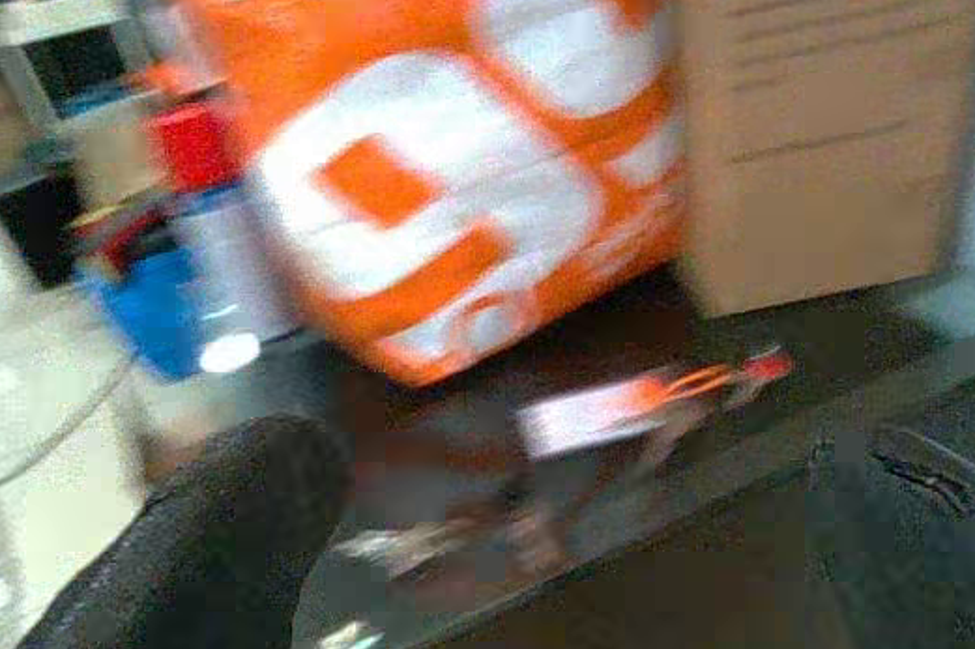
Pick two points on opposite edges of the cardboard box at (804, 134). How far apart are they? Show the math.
Actual span ≈ 17.4 cm
Edge pixels: (691, 134), (970, 134)
Span in pixels = 970 − 691 = 279 px
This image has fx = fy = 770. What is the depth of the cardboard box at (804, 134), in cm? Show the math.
Distance = focal length × actual span ÷ span in pixels = 770 × 17.4 ÷ 279 = 48.0 cm
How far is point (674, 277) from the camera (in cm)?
58.7
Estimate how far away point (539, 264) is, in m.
0.505
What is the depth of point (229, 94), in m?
0.447
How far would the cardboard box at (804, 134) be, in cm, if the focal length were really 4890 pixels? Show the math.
Distance = focal length × actual span ÷ span in pixels = 4890 × 17.4 ÷ 279 = 305.0 cm
